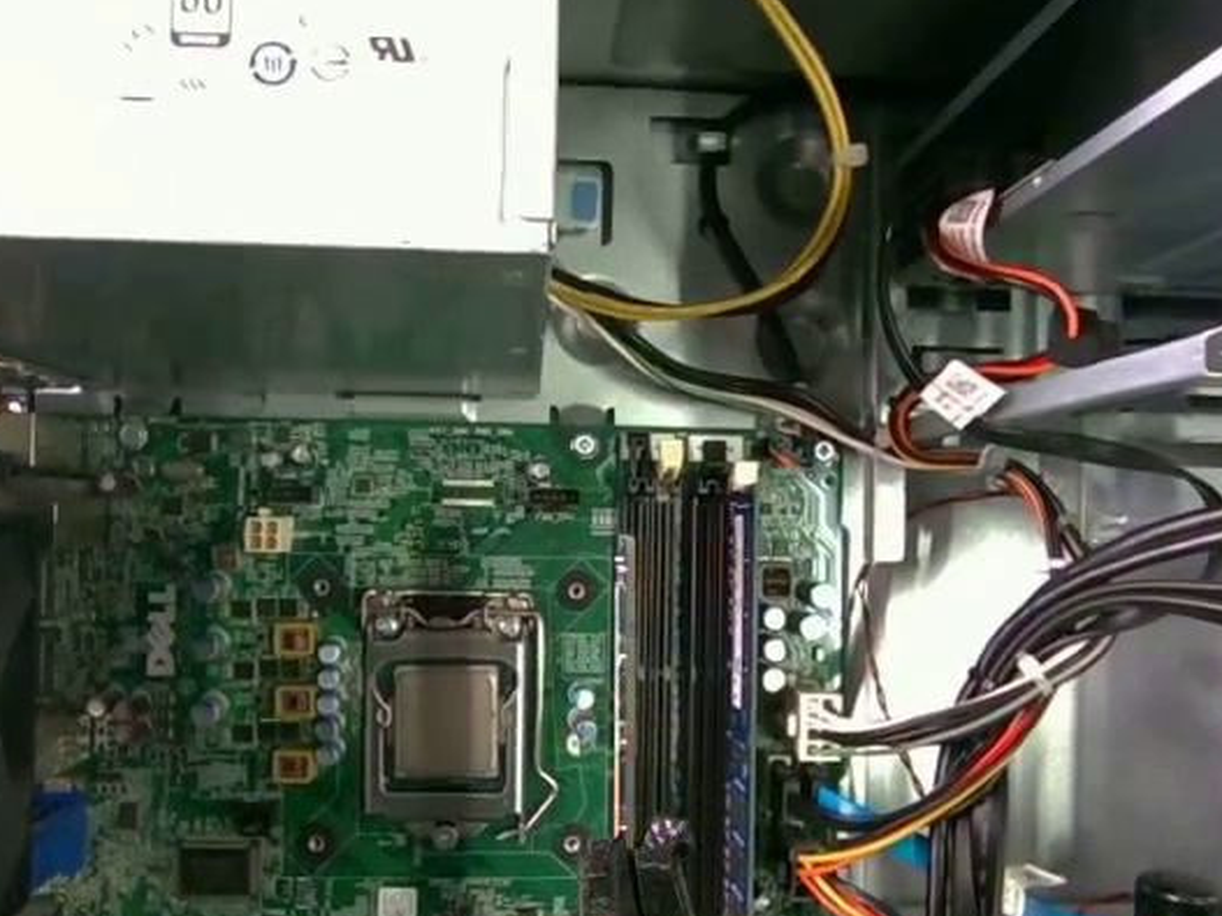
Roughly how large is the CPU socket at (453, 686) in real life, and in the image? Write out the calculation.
Actual span: about 6.7 cm
Edge pixels: (453, 594), (453, 824)
Apparent span = 824 - 594 = 230 px
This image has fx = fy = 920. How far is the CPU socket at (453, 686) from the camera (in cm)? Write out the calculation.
Depth = focal length * actual span / apparent span = 920 * 6.7 / 230 = 26.8 cm
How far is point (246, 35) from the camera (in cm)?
13.1
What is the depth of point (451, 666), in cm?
26.8
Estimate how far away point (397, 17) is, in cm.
13.3
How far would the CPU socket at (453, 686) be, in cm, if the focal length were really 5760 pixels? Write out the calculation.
Depth = focal length * actual span / apparent span = 5760 * 6.7 / 230 = 167.8 cm
